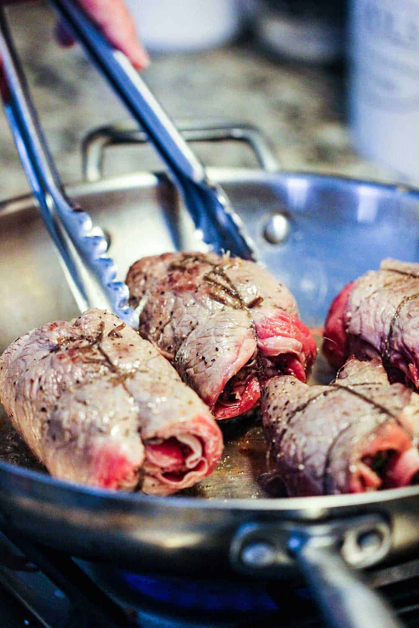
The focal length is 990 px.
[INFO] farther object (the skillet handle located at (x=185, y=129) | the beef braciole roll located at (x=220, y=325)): skillet handle
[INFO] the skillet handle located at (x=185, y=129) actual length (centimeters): 11.5
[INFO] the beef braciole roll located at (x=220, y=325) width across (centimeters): 6.7
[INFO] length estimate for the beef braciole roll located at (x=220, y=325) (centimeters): 10.0
